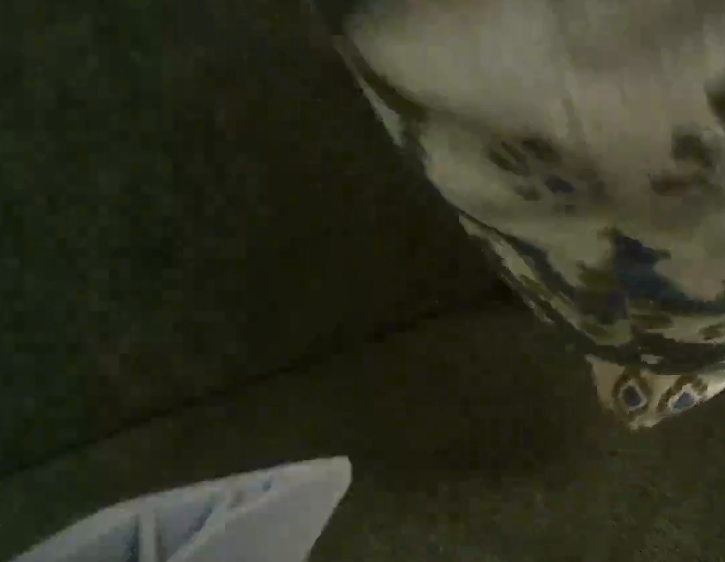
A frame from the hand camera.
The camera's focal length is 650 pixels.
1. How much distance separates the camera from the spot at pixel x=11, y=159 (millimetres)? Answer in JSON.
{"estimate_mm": 470}
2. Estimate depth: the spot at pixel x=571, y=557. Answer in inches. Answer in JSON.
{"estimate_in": 15.8}
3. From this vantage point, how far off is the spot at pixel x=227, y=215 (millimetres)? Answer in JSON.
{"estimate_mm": 561}
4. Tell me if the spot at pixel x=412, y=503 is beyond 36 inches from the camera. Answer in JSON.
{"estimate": false}
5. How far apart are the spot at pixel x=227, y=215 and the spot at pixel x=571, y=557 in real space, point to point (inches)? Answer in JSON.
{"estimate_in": 14.8}
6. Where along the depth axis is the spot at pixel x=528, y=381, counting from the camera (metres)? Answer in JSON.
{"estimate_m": 0.592}
